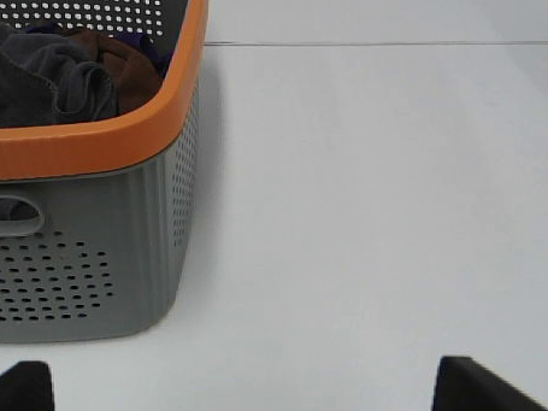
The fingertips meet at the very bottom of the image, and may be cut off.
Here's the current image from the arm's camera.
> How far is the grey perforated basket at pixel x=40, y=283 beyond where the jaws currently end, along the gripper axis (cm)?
23.1 cm or so.
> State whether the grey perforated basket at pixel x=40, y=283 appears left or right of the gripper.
It's left for the grey perforated basket at pixel x=40, y=283.
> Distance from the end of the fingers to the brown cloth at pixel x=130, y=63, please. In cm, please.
43.4 cm in a straight line.
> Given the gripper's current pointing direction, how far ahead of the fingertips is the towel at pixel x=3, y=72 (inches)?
Around 14.2 in to go.
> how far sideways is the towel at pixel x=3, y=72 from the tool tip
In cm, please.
17.2 cm left, roughly.
